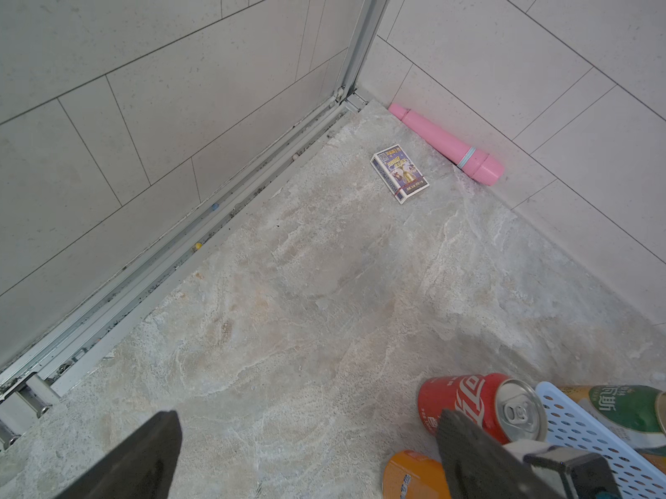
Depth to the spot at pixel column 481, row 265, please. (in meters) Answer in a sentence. The spot at pixel column 481, row 265 appears at a camera distance of 0.463 metres.
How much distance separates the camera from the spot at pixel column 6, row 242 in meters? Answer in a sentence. The spot at pixel column 6, row 242 has a depth from the camera of 0.190 metres.
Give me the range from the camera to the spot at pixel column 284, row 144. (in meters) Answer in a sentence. The distance between the lens and the spot at pixel column 284, row 144 is 0.471 metres.
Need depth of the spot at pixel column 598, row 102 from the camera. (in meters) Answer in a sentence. The range from the camera to the spot at pixel column 598, row 102 is 0.425 metres.
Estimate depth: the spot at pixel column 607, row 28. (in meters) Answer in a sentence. The spot at pixel column 607, row 28 is at a depth of 0.381 metres.
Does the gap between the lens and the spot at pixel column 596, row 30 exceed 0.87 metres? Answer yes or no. no
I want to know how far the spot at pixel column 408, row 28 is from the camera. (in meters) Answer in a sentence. The camera sees the spot at pixel column 408, row 28 at a depth of 0.484 metres.
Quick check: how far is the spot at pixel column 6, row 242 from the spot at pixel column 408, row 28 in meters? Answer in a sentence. The segment joining the spot at pixel column 6, row 242 and the spot at pixel column 408, row 28 has a length of 0.576 metres.
